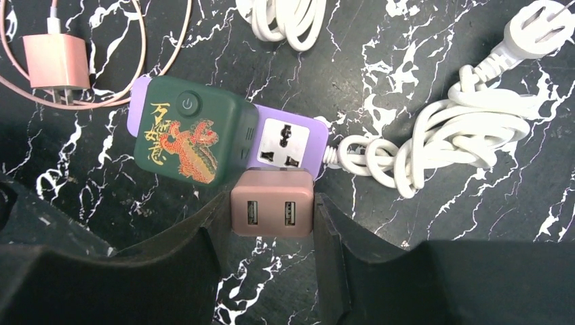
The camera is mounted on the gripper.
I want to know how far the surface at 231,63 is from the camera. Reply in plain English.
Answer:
The surface at 231,63 has a depth from the camera of 24.7 centimeters.
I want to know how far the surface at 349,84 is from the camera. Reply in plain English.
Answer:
The surface at 349,84 has a depth from the camera of 23.5 centimeters.
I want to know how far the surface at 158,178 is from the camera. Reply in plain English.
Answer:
The surface at 158,178 has a depth from the camera of 27.1 centimeters.
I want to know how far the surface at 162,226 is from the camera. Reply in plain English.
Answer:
The surface at 162,226 has a depth from the camera of 27.7 centimeters.
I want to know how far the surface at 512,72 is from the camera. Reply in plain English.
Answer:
The surface at 512,72 has a depth from the camera of 21.8 centimeters.
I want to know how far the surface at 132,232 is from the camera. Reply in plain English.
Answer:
The surface at 132,232 has a depth from the camera of 28.3 centimeters.
